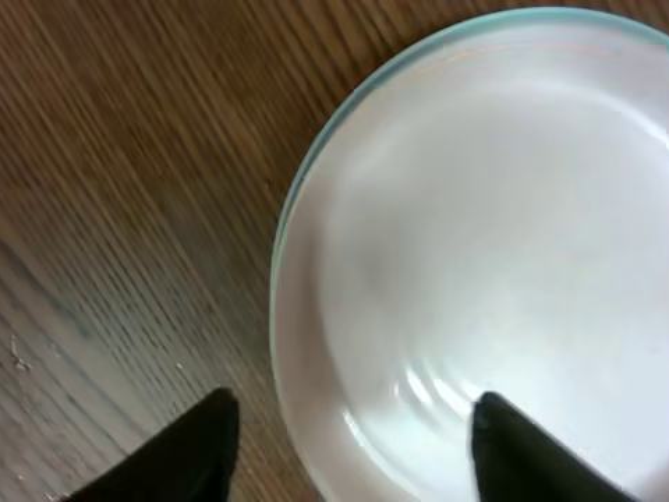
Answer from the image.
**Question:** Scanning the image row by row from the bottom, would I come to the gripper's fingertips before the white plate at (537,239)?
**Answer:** Yes.

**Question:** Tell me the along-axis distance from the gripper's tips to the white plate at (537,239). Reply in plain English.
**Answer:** Roughly 94 millimeters ahead of the tips.

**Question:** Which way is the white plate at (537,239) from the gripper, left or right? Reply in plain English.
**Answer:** Pretty sure it's right.

